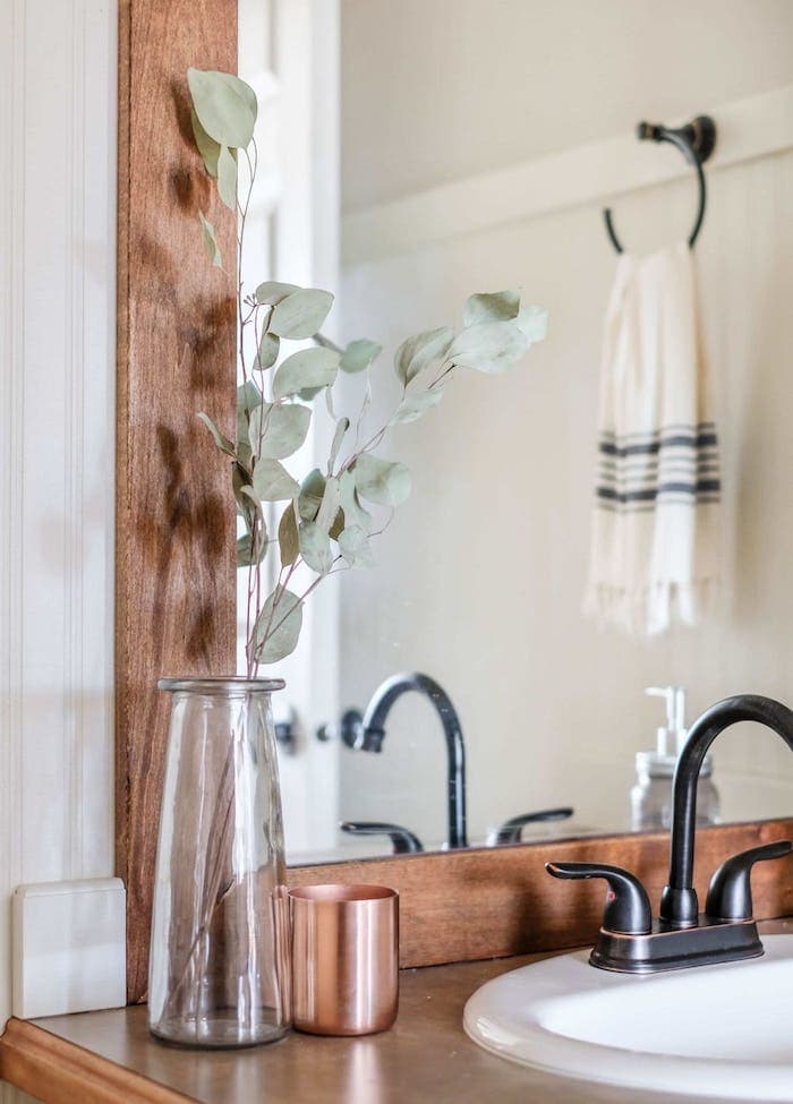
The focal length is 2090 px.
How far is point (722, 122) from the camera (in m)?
1.752
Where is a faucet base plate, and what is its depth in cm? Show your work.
Pixel: (678, 947)
Endpoints: (589, 958), (759, 938)
Size in pixels = sqrt((759 - 589)^2 + (958 - 938)^2) = 171 px
True size ≈ 11.9 cm
Distance from the camera = focal length * true size / size in pixels = 2090 * 11.9 / 171 = 145.4 cm
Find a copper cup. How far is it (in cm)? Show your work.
Pixel: (344, 958)
Endpoints: (343, 1034), (346, 886)
Size in pixels = sqrt((346 - 343)^2 + (1034 - 886)^2) = 148 px
True size ≈ 9.3 cm
Distance from the camera = focal length * true size / size in pixels = 2090 * 9.3 / 148 = 131.3 cm
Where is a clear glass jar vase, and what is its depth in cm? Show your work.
Pixel: (220, 872)
Endpoints: (220, 1045), (223, 678)
Size in pixels = sqrt((223 - 220)^2 + (1045 - 678)^2) = 367 px
True size ≈ 22.8 cm
Distance from the camera = focal length * true size / size in pixels = 2090 * 22.8 / 367 = 129.8 cm
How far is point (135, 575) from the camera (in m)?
1.369
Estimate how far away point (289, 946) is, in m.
1.316
